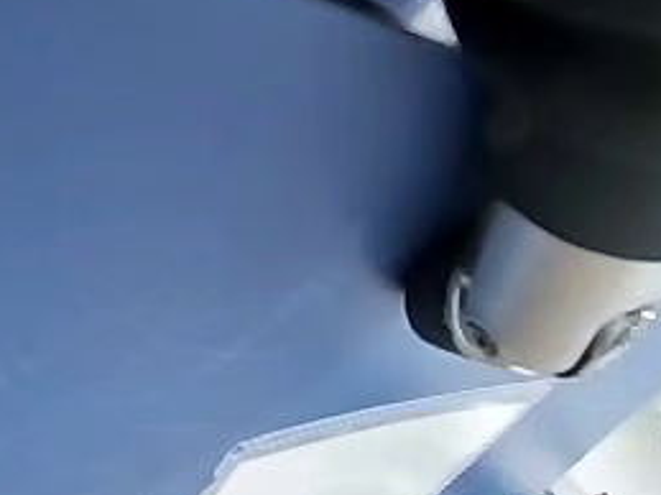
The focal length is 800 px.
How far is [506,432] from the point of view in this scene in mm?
199

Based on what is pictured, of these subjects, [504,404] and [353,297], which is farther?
[504,404]

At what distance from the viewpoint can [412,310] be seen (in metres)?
0.114

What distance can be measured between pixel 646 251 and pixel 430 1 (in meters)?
0.035

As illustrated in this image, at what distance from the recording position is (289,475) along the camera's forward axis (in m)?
0.140

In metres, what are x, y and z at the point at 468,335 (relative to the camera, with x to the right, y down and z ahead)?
(0.018, 0.011, 0.108)

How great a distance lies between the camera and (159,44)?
0.224ft

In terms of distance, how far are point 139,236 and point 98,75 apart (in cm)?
3.1

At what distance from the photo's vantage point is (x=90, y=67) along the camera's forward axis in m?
0.067

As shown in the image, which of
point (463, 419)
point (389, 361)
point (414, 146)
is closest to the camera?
point (414, 146)

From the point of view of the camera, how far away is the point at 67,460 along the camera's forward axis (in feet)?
0.387

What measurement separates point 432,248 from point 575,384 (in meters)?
0.113

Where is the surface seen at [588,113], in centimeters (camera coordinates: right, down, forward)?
(2.3, -1.2, 7.6)

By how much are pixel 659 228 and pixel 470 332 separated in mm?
32

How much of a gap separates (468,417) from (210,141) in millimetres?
96

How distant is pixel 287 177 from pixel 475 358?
39 mm

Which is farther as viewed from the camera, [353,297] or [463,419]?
[463,419]

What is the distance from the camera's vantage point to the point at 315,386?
0.401ft

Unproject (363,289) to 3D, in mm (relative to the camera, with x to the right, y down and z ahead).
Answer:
(4, 6, 111)

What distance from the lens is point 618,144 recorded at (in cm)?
7.6

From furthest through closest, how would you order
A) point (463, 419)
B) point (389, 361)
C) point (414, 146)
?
1. point (463, 419)
2. point (389, 361)
3. point (414, 146)

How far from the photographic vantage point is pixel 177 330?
0.106 meters
